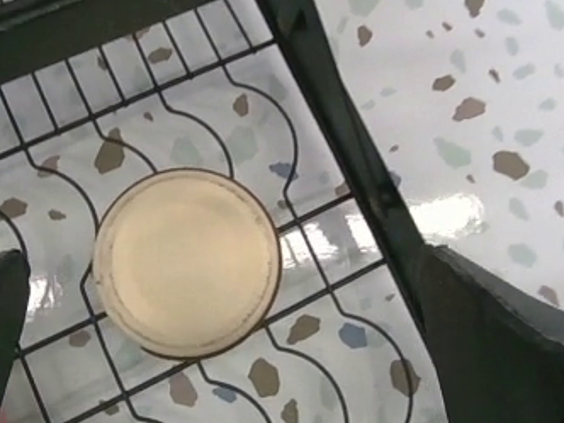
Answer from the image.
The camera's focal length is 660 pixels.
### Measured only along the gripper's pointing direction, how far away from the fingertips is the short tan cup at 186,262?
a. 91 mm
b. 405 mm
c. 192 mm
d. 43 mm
d

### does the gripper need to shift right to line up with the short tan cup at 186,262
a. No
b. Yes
a

